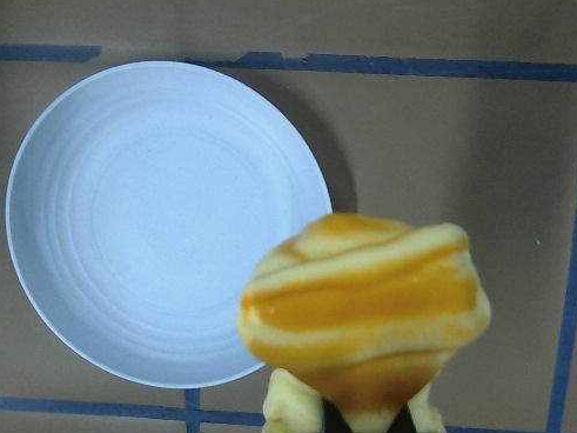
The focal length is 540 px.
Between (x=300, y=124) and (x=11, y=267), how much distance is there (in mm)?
218

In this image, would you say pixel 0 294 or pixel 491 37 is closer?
pixel 491 37

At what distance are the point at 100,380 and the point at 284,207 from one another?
0.600 feet

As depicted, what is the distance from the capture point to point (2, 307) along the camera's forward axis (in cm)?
38.5

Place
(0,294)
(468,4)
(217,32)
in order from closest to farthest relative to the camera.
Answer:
(468,4), (217,32), (0,294)

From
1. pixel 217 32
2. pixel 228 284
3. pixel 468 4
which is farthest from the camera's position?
pixel 228 284

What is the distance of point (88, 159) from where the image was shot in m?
0.347

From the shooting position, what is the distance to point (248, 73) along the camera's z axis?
0.333 metres

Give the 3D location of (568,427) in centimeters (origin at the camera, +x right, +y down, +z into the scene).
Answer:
(18.9, 14.3, 35.6)

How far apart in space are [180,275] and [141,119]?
0.336 feet

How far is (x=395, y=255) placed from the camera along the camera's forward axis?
0.447 feet

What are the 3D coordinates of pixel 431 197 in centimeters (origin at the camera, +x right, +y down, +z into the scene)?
(9.0, -1.2, 33.5)

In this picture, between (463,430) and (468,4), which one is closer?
(468,4)

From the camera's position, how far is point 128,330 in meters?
0.366

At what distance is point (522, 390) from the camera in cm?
35.4

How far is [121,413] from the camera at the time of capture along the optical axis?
393 millimetres

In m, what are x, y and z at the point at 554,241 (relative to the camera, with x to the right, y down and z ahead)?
(0.167, 0.016, 0.332)

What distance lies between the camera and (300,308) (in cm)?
13.5

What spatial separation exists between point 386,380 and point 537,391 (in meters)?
0.275

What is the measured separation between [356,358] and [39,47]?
30.5 cm

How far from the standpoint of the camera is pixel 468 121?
0.323 meters

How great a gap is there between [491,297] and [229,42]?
0.229m

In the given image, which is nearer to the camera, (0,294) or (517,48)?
(517,48)
